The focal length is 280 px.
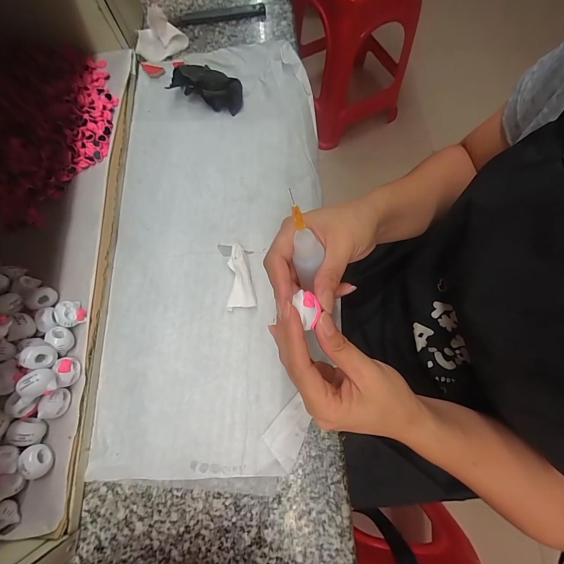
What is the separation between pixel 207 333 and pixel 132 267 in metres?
0.114

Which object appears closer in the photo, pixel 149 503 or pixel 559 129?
pixel 559 129

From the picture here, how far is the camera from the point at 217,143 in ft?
1.165

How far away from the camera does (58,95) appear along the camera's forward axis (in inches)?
13.03

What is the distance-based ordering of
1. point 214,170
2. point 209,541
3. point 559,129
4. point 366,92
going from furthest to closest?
point 366,92
point 214,170
point 209,541
point 559,129

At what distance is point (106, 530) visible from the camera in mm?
247

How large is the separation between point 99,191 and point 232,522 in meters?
0.359

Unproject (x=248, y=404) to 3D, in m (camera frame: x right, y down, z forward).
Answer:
(-0.032, 0.116, 0.269)

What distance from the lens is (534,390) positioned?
0.187m

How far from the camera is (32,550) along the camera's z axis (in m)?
0.215

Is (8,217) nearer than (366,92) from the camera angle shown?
Yes

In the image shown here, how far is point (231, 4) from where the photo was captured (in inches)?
16.95

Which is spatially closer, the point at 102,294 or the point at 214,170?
the point at 102,294

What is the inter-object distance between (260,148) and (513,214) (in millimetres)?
270

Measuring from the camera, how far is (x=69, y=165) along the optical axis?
1.061 feet

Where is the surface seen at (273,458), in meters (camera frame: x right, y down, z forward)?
(-0.008, 0.157, 0.253)

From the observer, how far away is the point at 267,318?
29.2 centimetres

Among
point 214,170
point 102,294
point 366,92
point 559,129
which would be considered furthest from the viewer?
point 366,92

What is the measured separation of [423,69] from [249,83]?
55.88 inches

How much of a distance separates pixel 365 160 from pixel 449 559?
57.87 inches

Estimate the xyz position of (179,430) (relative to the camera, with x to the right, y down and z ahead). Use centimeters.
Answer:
(-9.5, 13.8, 26.4)

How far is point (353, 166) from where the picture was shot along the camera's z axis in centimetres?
144.5

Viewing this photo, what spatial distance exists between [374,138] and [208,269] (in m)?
1.389
